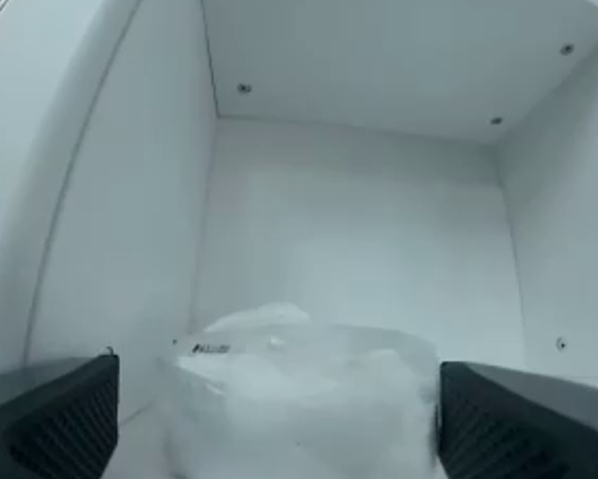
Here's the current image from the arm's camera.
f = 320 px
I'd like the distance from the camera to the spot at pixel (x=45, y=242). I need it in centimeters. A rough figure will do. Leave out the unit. 8
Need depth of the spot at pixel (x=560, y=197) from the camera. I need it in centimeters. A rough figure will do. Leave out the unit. 30
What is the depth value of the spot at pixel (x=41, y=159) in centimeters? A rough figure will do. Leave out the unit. 7
